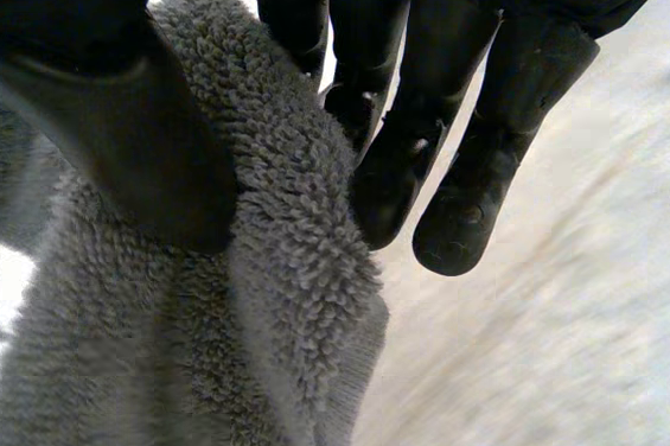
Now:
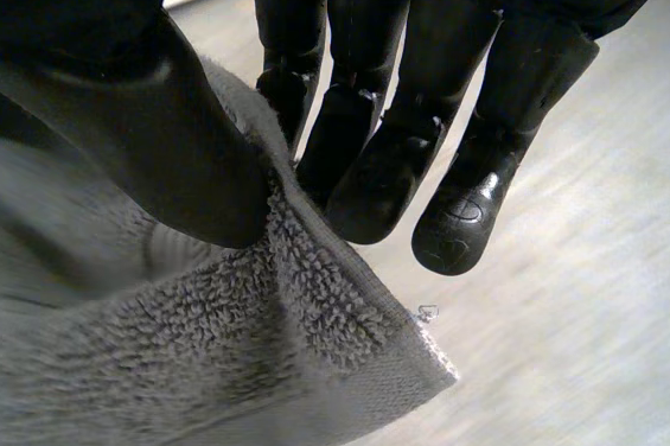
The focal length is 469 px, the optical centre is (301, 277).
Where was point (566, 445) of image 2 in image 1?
out of view
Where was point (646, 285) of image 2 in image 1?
out of view
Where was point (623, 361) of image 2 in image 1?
out of view
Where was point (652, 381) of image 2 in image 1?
out of view
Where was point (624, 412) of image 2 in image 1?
out of view
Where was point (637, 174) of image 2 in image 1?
out of view
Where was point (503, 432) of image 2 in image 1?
out of view
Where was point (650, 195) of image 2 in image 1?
out of view
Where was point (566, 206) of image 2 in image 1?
out of view
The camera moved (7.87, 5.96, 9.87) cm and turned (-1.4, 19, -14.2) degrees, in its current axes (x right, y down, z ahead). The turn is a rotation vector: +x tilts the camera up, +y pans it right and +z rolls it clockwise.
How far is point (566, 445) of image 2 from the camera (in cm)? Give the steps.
Same point in image 1: out of view, so can't triangulate
Depth ~ 50.6 cm
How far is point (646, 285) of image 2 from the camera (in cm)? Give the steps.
Same point in image 1: out of view, so can't triangulate
Depth ~ 57.0 cm
